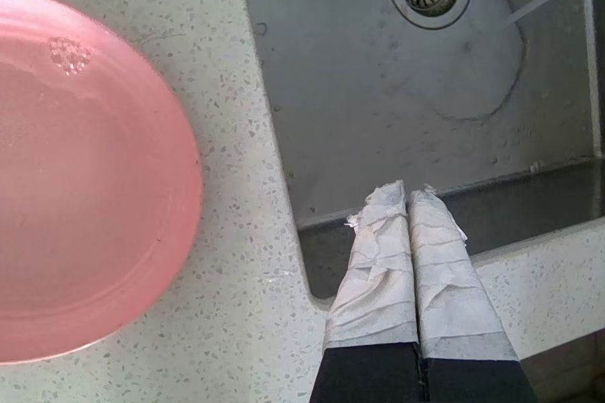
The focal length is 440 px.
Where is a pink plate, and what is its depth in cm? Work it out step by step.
Position in the image: (66, 171)
Edge pixels: (66, 6), (66, 351)
Apparent size = 351 - 6 = 345 px
True size ≈ 18.5 cm
Depth = focal length * true size / apparent size = 440 * 18.5 / 345 = 23.6 cm
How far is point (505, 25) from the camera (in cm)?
58.2
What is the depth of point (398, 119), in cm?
55.2
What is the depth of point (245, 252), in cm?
29.5
